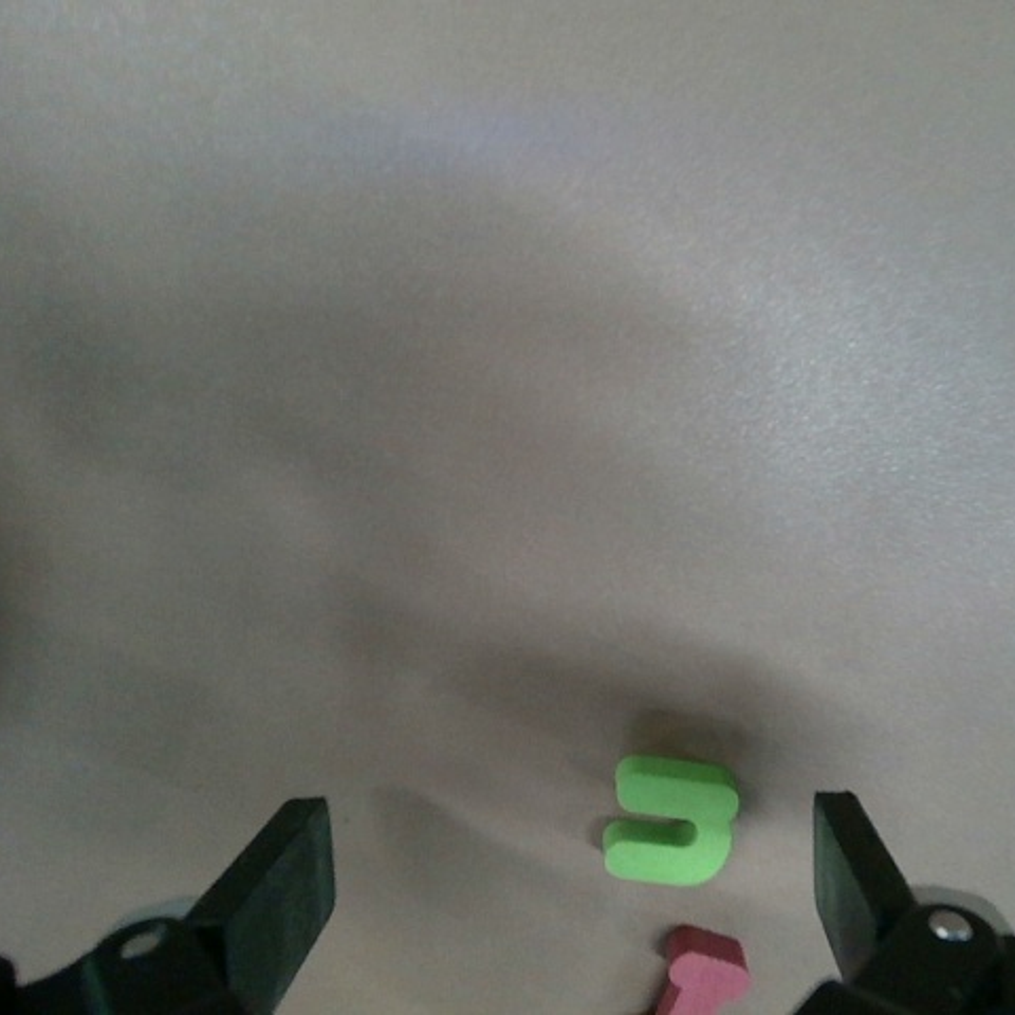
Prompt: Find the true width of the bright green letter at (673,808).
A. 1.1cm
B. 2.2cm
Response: B.

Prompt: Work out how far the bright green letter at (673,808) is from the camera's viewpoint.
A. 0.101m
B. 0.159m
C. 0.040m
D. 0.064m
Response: B.

